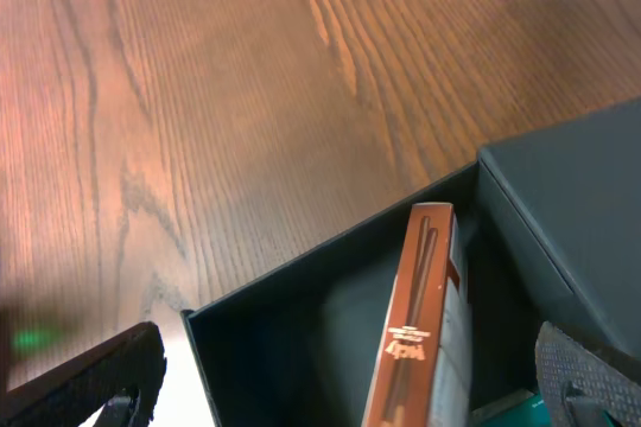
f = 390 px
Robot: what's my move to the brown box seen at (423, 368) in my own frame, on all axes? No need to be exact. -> 3 cm to the right, 4 cm down, 3 cm forward.
